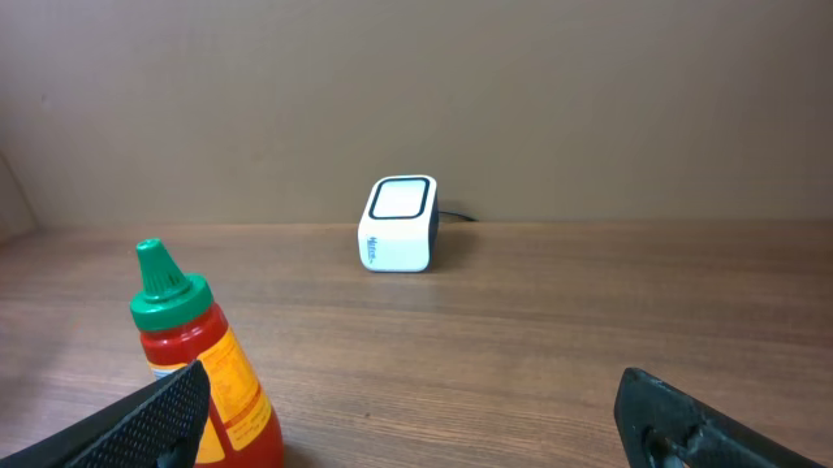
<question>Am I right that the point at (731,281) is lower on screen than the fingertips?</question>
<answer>no</answer>
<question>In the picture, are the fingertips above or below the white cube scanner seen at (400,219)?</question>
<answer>below</answer>
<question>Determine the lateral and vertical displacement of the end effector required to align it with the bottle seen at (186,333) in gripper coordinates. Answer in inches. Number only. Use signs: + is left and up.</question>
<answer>4.7, -2.7</answer>
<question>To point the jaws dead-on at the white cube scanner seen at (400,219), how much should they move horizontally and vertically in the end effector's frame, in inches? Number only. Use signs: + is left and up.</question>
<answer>0.7, -5.0</answer>
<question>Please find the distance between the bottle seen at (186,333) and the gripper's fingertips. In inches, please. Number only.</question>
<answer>6.8</answer>
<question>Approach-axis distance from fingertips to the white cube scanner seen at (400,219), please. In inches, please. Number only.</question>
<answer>15.9</answer>
